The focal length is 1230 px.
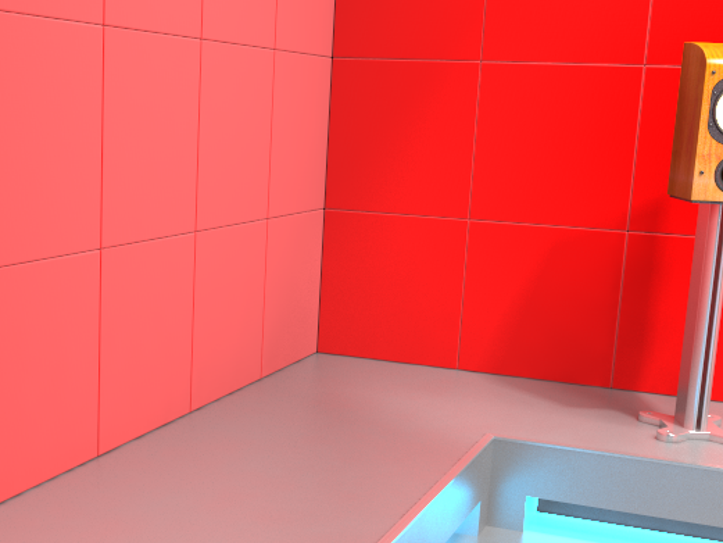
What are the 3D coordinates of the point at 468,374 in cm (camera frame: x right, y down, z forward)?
(35, 34, 408)

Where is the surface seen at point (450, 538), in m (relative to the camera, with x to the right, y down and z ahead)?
(0.23, 0.70, 3.22)

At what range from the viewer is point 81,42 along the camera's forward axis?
8.75 ft

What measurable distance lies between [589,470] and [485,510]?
0.29 m

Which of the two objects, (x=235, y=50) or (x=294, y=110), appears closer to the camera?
(x=235, y=50)

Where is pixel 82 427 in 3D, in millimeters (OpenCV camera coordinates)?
(-647, 360, 2802)

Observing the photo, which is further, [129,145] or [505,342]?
[505,342]

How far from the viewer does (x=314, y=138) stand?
408cm

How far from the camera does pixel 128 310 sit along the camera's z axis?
297 cm

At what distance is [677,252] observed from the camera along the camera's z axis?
3.88m

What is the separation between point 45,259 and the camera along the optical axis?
2601mm

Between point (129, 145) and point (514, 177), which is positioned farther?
point (514, 177)

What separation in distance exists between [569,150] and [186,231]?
1.34m

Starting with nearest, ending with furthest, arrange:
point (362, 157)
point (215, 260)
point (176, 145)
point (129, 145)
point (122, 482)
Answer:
point (122, 482) < point (129, 145) < point (176, 145) < point (215, 260) < point (362, 157)

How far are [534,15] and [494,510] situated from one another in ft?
5.14

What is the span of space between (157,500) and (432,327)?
1.72 metres

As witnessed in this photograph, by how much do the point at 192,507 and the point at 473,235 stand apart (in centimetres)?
178

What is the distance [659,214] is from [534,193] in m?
0.39

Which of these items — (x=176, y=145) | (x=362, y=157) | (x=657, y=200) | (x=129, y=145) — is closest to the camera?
(x=129, y=145)

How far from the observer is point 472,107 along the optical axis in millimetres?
4038

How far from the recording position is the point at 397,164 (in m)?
4.13

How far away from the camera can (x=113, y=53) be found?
2801mm

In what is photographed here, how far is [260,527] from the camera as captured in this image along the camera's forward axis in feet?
8.12
